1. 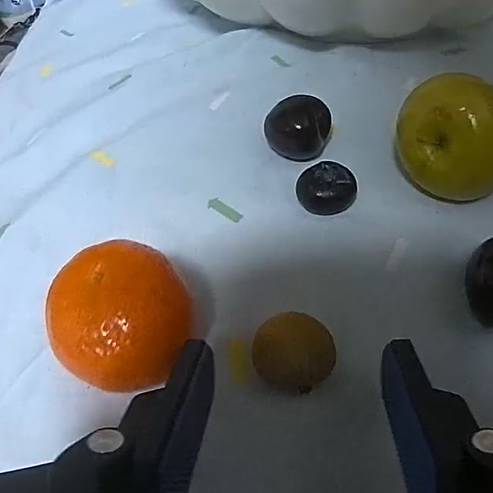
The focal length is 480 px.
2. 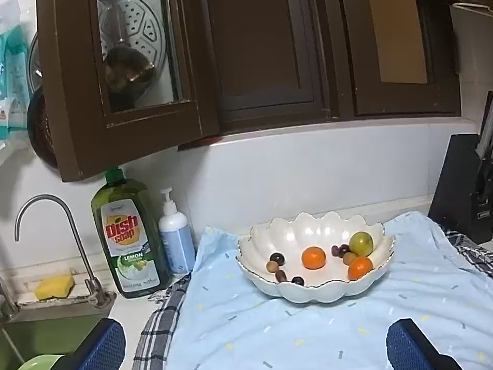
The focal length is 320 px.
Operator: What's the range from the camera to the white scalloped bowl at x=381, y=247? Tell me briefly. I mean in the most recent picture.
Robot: Estimated at 54.9 centimeters.
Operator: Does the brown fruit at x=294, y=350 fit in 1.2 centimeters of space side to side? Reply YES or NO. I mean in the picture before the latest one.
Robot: NO.
